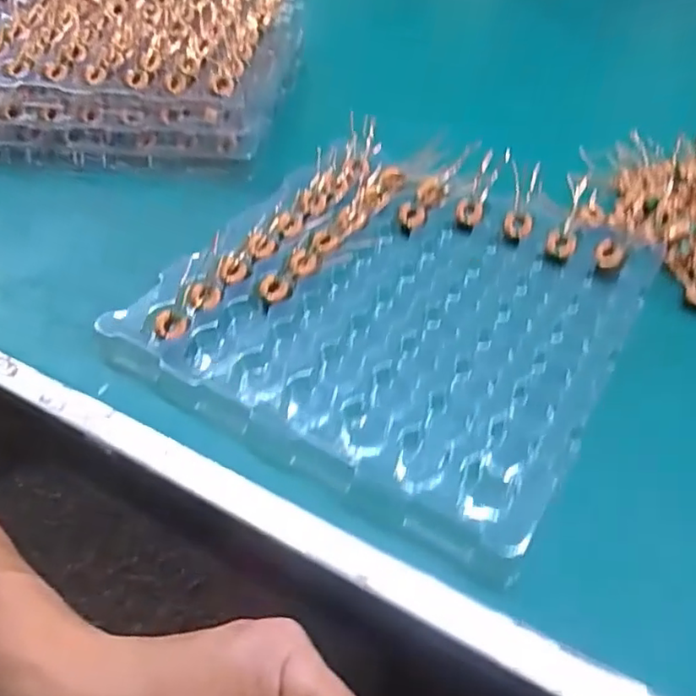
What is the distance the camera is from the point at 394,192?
1.590 ft

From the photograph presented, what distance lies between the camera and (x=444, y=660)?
28.3 cm

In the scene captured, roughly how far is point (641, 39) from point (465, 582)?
1.252m

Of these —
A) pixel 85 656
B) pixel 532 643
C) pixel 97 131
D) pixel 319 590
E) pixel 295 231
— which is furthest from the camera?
pixel 97 131

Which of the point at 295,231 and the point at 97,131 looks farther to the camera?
the point at 97,131

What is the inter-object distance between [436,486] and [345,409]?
0.230 ft

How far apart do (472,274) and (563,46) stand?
114.2cm

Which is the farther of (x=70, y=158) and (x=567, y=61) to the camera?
(x=567, y=61)

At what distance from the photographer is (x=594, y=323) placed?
0.403 meters

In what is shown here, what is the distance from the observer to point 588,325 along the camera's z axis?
401 millimetres

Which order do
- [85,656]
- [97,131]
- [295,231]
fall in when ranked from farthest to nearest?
[97,131]
[295,231]
[85,656]

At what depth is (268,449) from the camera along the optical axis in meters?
0.340

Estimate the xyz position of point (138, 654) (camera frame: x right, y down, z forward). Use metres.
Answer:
(-0.079, 0.116, 0.233)

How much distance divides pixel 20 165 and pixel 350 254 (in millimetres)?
330

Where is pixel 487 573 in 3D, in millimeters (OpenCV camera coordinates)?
(67, 108, 293)

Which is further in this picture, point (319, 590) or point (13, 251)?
point (13, 251)

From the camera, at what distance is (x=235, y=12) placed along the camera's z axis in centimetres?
58.5

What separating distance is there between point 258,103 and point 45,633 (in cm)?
46.5

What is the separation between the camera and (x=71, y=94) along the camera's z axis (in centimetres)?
52.2

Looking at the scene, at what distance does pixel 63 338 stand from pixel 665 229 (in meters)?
0.429

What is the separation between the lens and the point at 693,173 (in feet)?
1.645

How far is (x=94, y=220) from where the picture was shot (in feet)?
1.670

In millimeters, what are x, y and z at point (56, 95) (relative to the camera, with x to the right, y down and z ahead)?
(-251, -218, 527)
